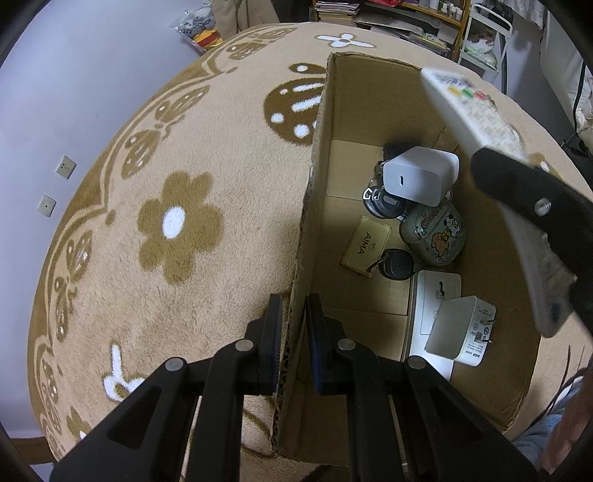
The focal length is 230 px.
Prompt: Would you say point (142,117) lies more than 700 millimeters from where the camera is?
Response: no

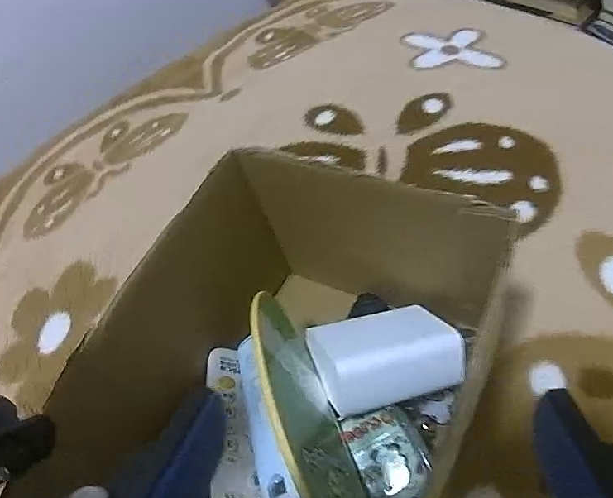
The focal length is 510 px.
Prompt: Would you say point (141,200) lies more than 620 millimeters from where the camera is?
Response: no

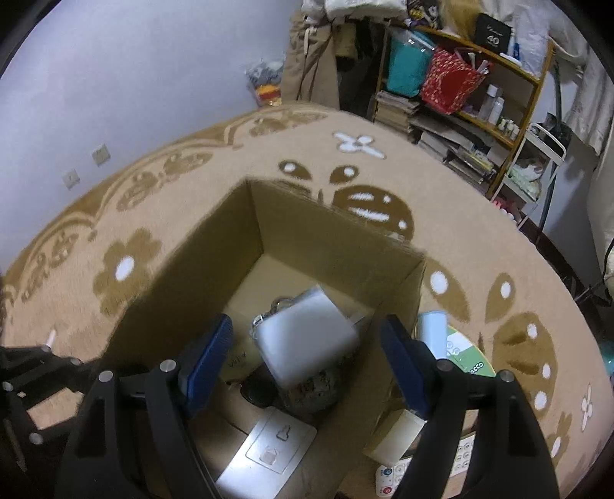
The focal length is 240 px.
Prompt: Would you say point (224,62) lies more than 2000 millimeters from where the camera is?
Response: no

